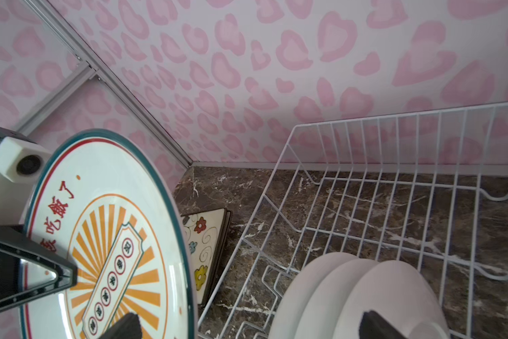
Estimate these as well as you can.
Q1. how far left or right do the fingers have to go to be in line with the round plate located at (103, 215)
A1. Left by 4 in.

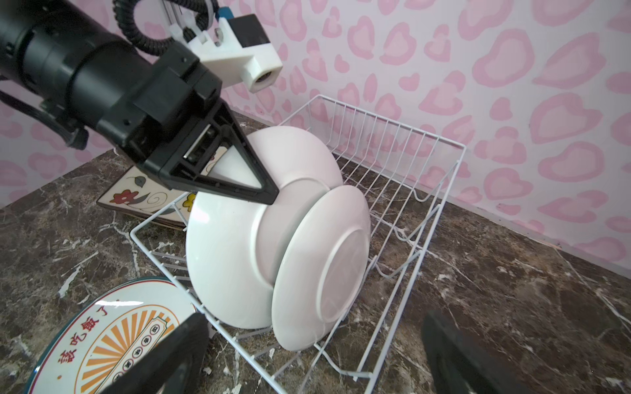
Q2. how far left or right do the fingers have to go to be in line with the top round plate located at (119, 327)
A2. Left by 11 in.

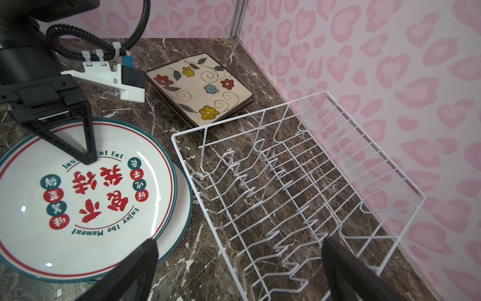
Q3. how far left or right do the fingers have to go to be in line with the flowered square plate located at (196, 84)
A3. Left by 5 in.

